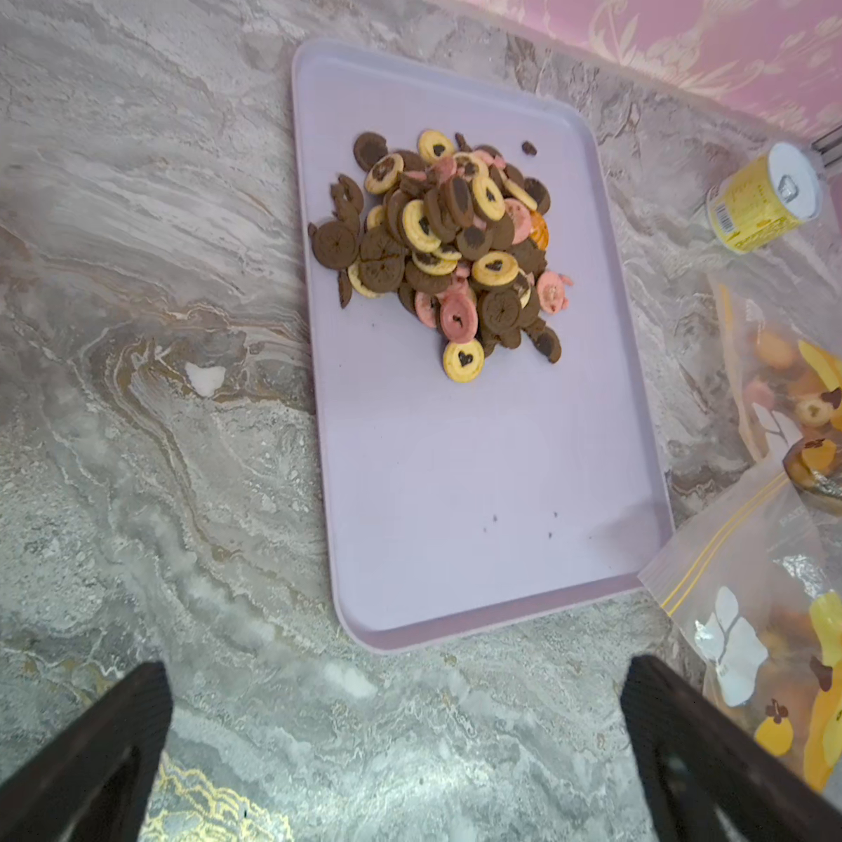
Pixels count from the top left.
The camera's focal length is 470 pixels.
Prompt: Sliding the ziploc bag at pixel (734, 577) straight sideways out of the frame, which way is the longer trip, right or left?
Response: Left

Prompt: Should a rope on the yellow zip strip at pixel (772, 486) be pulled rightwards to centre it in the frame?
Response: No

